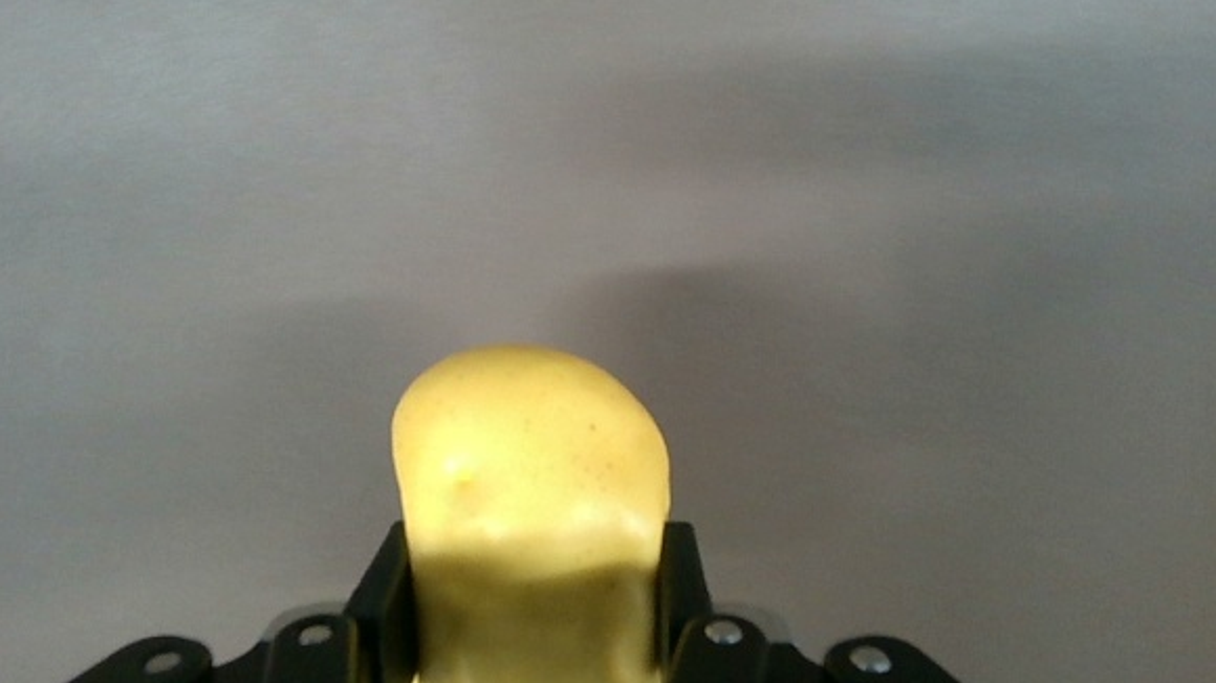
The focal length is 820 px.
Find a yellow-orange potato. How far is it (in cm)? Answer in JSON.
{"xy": [527, 485], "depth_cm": 14.0}
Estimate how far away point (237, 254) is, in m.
0.238
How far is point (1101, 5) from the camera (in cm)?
22.2
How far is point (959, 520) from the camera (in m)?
0.261
